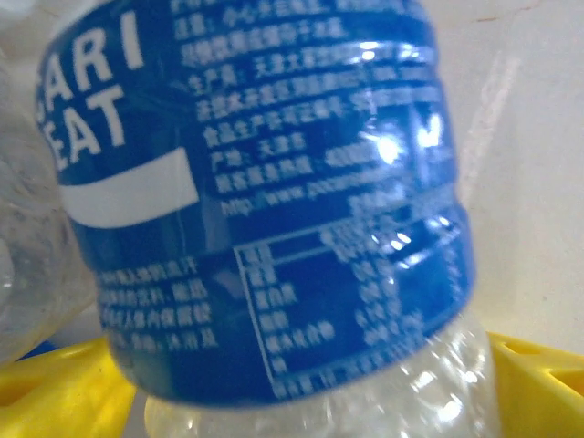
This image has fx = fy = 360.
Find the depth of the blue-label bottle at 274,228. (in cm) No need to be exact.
5 centimeters
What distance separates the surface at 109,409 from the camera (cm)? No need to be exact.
8 centimeters
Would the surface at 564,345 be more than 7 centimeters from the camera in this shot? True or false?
true
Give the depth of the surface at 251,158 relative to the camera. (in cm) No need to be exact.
5 centimeters
